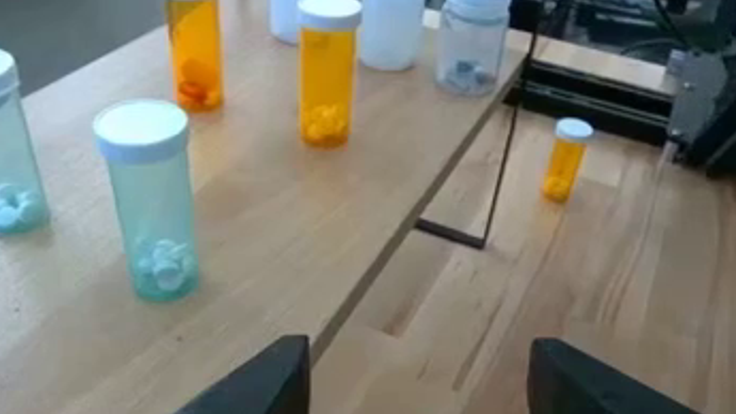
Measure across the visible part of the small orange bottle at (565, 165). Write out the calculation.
Actual span ≈ 6.5 cm
Edge pixels: (557, 202), (576, 121)
Apparent span = √((576 − 557)² + (202 − 121)²) = 83 px
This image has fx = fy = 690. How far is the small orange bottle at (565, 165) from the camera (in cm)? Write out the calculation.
Distance = focal length × actual span ÷ apparent span = 690 × 6.5 ÷ 83 = 54.0 cm
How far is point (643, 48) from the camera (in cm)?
241.0
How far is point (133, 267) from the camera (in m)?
0.22
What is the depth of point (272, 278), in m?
0.24
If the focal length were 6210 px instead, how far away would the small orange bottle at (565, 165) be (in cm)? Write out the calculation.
Distance = focal length × actual span ÷ apparent span = 6210 × 6.5 ÷ 83 = 486.3 cm
